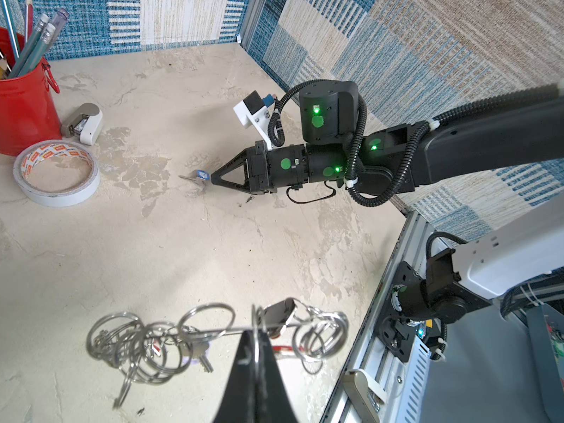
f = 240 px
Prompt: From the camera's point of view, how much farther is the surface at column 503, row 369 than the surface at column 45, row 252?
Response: 32.1 centimeters

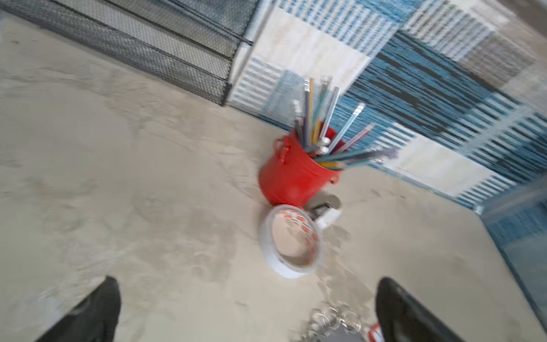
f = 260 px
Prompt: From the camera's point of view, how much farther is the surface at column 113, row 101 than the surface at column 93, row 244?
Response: 10.2 centimeters

